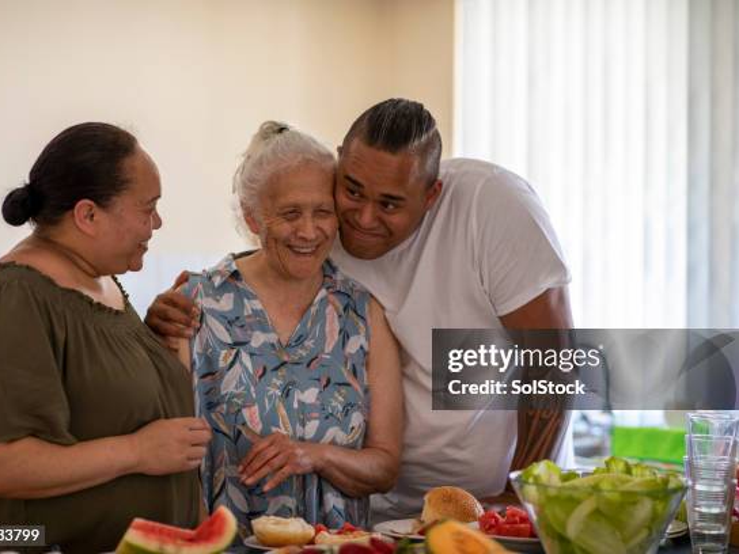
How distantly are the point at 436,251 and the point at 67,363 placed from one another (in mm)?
919

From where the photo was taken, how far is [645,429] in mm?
4039

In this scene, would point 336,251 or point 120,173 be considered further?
point 336,251

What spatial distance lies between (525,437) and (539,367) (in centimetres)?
16

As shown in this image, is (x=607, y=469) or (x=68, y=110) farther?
(x=68, y=110)

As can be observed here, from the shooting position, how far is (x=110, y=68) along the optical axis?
4.04m

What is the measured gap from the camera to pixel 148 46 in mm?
4147

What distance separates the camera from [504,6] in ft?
14.5

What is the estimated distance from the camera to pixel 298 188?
7.39 ft

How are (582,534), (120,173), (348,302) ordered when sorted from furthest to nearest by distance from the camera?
(348,302) → (120,173) → (582,534)

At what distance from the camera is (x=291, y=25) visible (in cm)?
459

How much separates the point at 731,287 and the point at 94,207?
2.53 metres

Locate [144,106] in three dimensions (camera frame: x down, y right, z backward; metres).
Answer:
(-0.65, -0.85, -4.13)

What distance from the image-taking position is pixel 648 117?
3.98 meters

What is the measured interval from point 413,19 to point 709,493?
3.46 m

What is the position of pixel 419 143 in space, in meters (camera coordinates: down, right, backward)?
(-0.28, 0.10, -2.30)

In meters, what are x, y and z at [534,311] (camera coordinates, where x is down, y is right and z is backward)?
(0.08, 0.36, -2.40)

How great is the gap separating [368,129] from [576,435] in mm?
2468

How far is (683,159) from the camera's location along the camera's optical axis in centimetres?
389

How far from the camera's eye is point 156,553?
1.31 meters

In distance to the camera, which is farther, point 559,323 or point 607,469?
point 559,323

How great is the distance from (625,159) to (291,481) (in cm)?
232

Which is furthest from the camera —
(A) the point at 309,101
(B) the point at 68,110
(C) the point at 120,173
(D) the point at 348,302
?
(A) the point at 309,101
